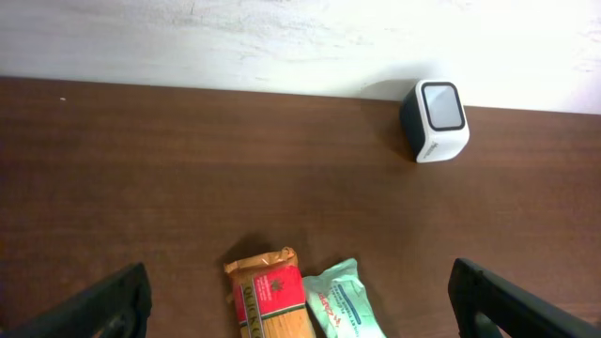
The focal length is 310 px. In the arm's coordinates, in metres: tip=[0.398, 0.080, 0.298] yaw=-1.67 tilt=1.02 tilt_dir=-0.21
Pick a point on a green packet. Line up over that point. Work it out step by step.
Green packet: pixel (334, 289)
Where the gripper would land: (253, 335)
Offset right in the picture ≈ 0.092 m
Offset up in the picture ≈ 0.048 m
Picture right, in the arm's axes = (cos(yaw), sin(yaw)) = (cos(-1.67), sin(-1.67)) = (-0.099, -0.995)
Picture up, in the arm's axes = (-sin(yaw), cos(yaw)) = (0.995, -0.099)
Move = offset right × picture right + offset up × picture up = 0.092 × (-0.099, -0.995) + 0.048 × (0.995, -0.099) = (0.039, -0.096) m
Goal = tip + move = (0.398, 0.080) + (0.039, -0.096) = (0.437, -0.016) m
Length of the move = √(0.039² + (-0.096)²) = 0.104 m
Lined up already (within 0.02 m)? 0.104 ≥ 0.02, so no
